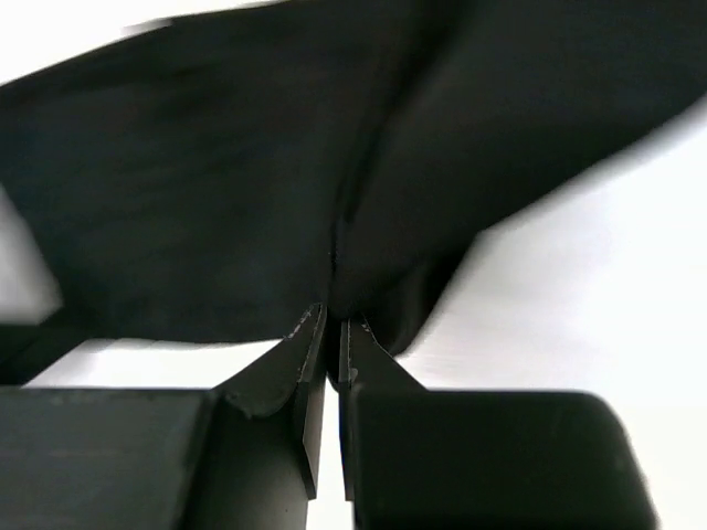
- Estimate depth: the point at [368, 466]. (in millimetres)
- The point at [368, 466] sits about 32 mm away.
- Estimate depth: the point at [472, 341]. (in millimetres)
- The point at [472, 341] sits about 285 mm away.
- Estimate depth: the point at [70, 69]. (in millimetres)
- The point at [70, 69] sits about 283 mm away.
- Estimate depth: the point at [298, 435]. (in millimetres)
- The point at [298, 435] sits about 76 mm away.
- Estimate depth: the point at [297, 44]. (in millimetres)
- The point at [297, 44] sits about 250 mm away.
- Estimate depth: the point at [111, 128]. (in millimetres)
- The point at [111, 128] sits about 297 mm away.
